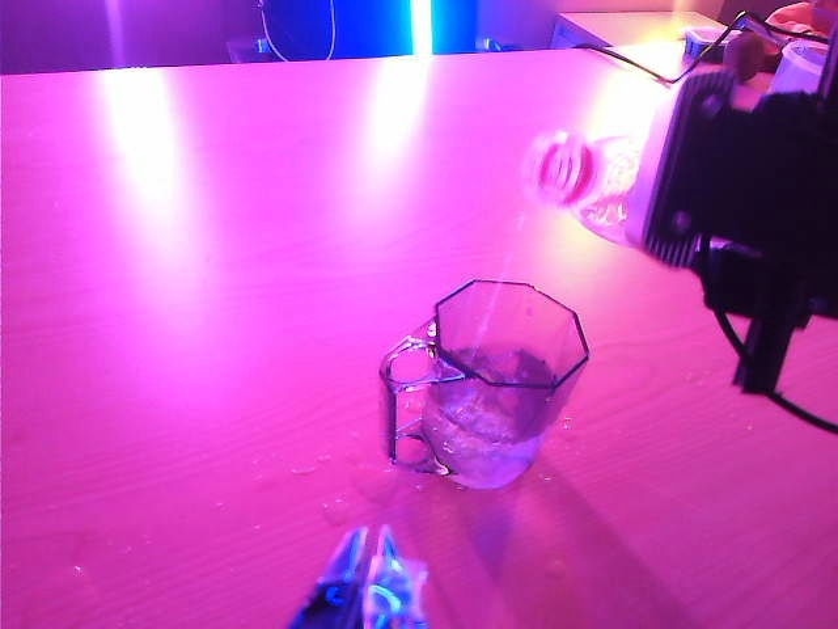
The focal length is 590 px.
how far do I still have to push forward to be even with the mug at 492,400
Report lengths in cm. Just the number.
16.5
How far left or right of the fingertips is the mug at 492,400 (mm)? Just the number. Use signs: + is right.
+38
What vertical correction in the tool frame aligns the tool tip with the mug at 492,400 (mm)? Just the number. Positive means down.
+94
